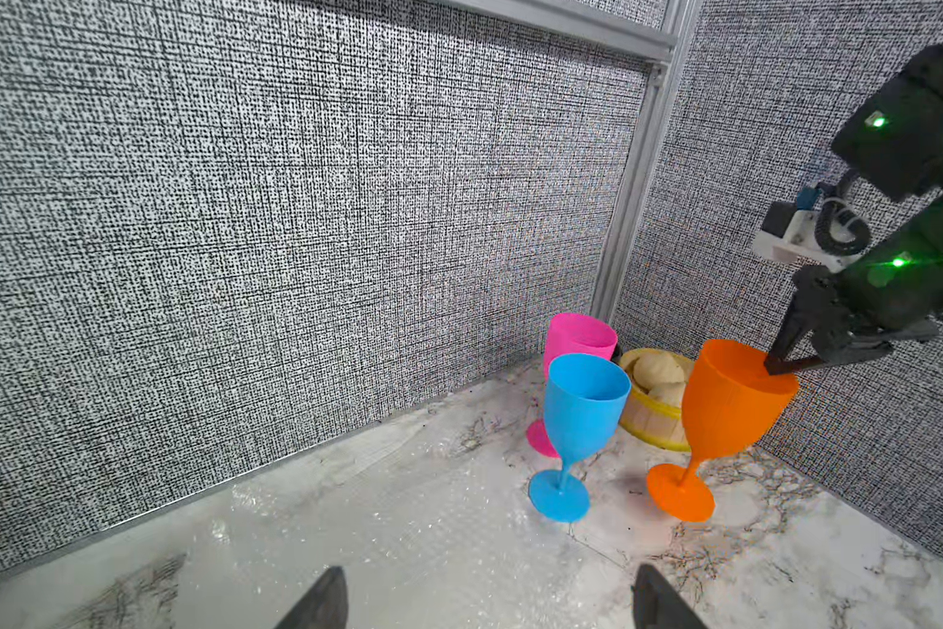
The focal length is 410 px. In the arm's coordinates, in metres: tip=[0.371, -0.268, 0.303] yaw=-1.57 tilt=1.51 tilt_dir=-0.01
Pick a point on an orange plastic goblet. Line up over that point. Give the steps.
Orange plastic goblet: pixel (735, 399)
Where the gripper would land: below the picture
Offset right in the picture ≈ 0.237 m
Offset up in the picture ≈ 0.238 m
Picture right, in the arm's axes = (cos(yaw), sin(yaw)) = (cos(-1.57), sin(-1.57)) = (0.001, -1.000)
Picture up, in the arm's axes = (-sin(yaw), cos(yaw)) = (1.000, 0.001)
Move = offset right · picture right + offset up · picture up = 0.237 · (0.001, -1.000) + 0.238 · (1.000, 0.001) = (0.238, -0.237) m
Goal = tip + move = (0.371, -0.268) + (0.238, -0.237) = (0.609, -0.505) m
Distance to move = √(0.238² + (-0.237)²) = 0.336 m
Already lined up (within 0.02 m)? 0.336 ≥ 0.02, so no
